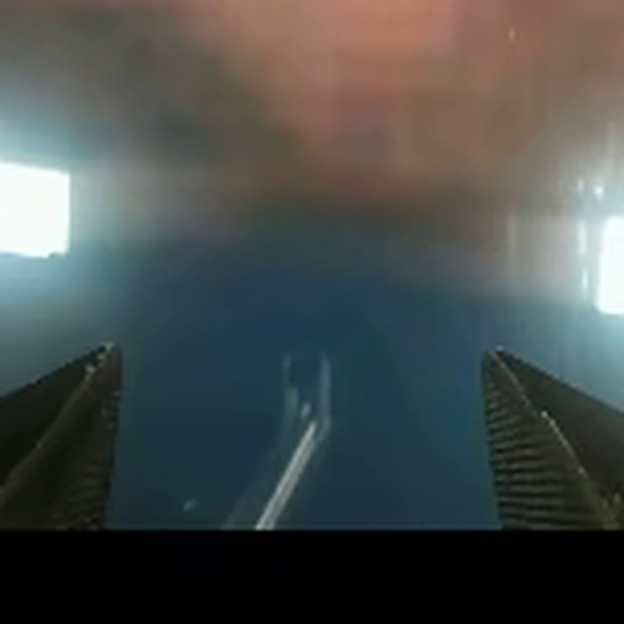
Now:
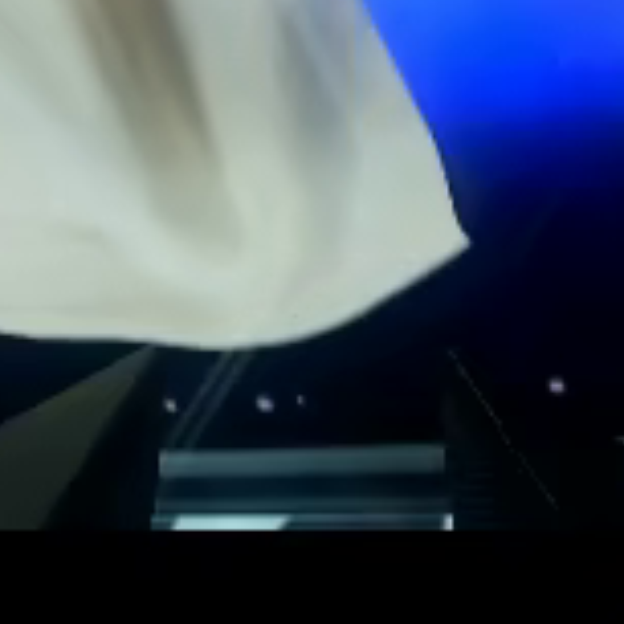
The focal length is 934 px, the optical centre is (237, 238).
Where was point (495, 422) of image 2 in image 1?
on the gripper
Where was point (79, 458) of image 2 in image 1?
on the gripper
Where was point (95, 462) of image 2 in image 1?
on the gripper
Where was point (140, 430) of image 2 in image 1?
on the gripper
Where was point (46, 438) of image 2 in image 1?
on the gripper
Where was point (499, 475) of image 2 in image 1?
on the gripper
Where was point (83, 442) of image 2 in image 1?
on the gripper
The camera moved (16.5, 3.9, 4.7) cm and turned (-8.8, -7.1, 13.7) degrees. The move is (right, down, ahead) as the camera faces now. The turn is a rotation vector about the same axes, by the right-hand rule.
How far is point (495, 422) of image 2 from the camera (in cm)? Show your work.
In image 1: it moves with the camera, so can't triangulate
Depth ≈ 14.2 cm
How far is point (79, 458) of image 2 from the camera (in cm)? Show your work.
In image 1: it moves with the camera, so can't triangulate
Depth ≈ 12.3 cm
